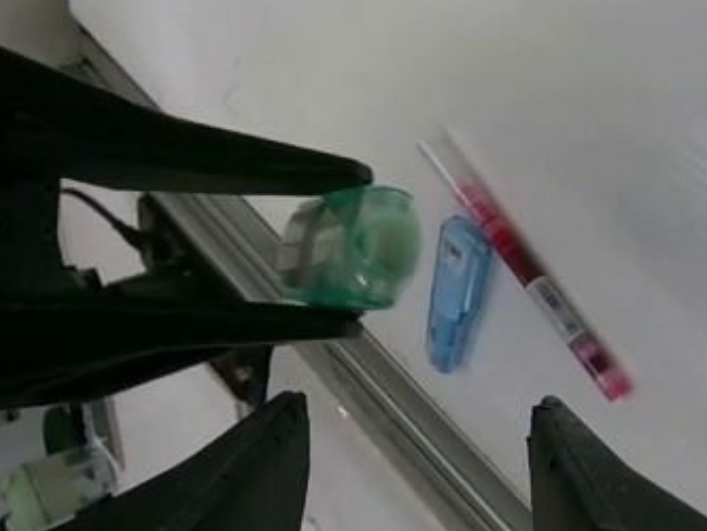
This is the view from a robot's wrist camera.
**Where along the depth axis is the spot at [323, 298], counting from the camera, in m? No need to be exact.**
0.17 m.

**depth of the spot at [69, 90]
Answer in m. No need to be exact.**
0.15 m.

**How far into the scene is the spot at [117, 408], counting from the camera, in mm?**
1000 mm.

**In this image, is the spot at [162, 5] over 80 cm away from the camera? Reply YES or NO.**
NO.

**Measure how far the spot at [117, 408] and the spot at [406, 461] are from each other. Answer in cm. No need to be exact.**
60 cm.

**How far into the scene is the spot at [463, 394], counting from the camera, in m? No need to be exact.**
0.42 m.

